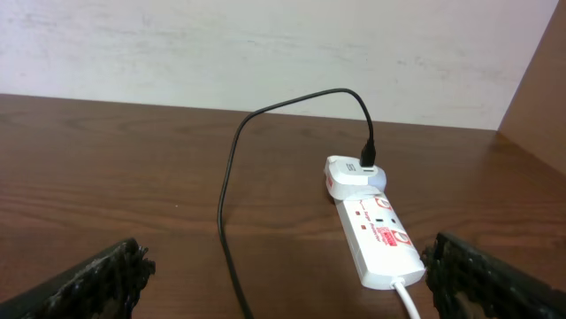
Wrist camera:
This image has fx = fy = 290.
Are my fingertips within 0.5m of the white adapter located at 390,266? yes
